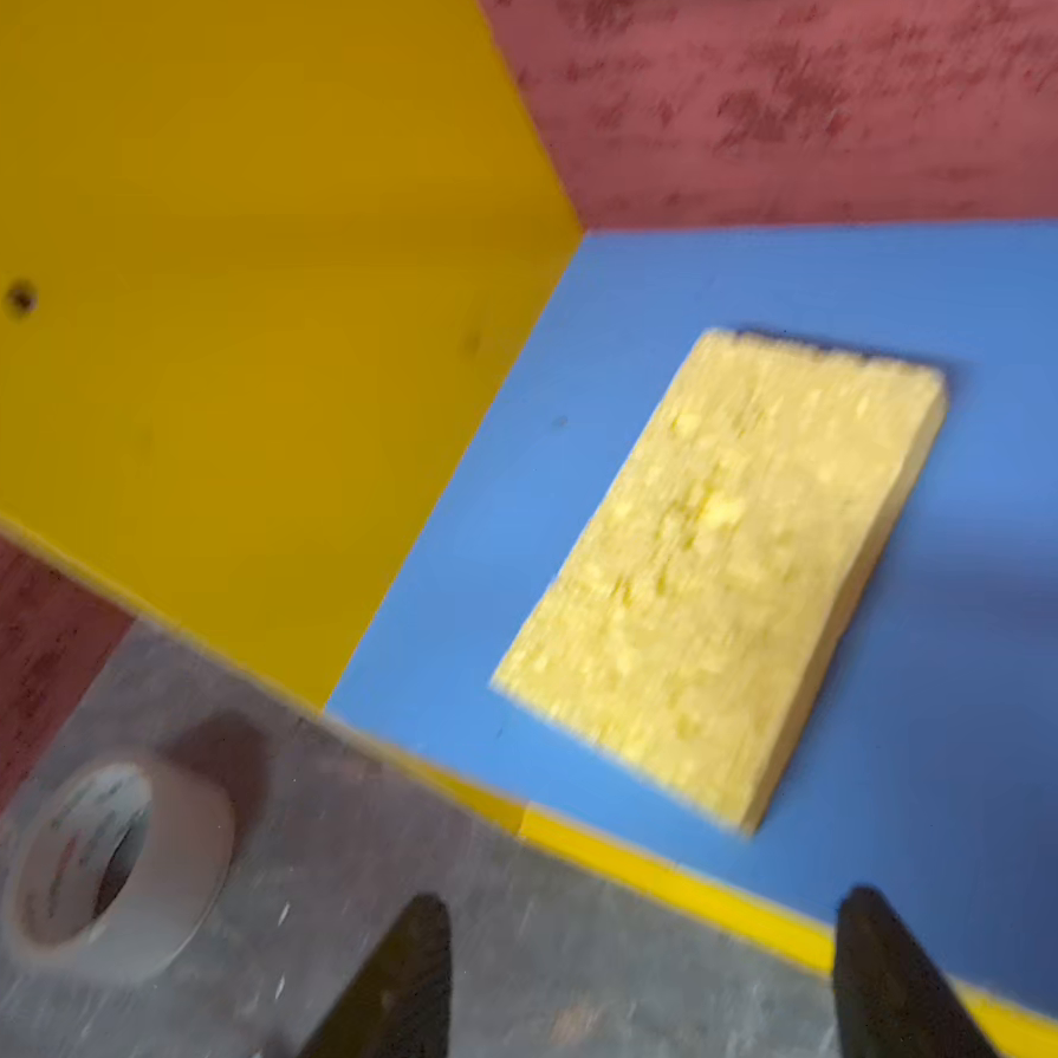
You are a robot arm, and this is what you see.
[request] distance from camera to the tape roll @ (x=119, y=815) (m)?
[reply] 0.427
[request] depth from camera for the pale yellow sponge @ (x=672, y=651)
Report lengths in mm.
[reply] 195
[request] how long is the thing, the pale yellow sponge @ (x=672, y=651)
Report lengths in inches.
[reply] 4.7
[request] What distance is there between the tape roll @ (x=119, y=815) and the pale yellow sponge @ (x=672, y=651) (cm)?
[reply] 38.7
